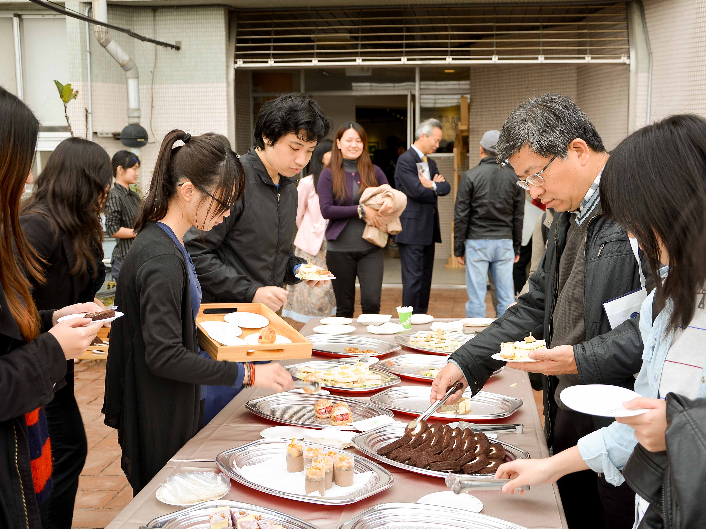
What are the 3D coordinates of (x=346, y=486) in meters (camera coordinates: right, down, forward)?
(-0.02, 0.59, 1.66)

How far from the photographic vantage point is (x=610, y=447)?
1.42m

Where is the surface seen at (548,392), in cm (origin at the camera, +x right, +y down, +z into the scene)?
(74, 49, 235)

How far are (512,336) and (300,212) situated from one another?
3.50 meters

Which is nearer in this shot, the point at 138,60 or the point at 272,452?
the point at 272,452

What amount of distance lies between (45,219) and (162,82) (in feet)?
19.6

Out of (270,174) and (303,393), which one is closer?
(303,393)

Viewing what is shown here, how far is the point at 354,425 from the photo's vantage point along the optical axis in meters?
2.05

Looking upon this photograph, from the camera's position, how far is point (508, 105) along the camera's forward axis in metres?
8.81

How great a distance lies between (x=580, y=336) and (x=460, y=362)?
44 cm

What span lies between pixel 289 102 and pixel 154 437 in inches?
62.8

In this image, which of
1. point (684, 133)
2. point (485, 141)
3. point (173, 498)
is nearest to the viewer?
point (684, 133)

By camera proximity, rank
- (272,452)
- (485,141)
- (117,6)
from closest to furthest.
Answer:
(272,452) → (485,141) → (117,6)

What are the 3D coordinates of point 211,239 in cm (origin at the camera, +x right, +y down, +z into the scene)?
(-62, -11, 274)

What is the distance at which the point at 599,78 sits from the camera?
8131 mm

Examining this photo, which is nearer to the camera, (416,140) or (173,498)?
(173,498)

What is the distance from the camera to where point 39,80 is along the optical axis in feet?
27.0

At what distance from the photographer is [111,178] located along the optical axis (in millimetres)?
2946

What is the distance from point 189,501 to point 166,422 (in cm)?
54

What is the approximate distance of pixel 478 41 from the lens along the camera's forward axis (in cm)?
820

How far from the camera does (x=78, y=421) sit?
110 inches

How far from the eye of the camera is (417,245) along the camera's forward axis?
594 cm

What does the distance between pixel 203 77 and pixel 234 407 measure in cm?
664
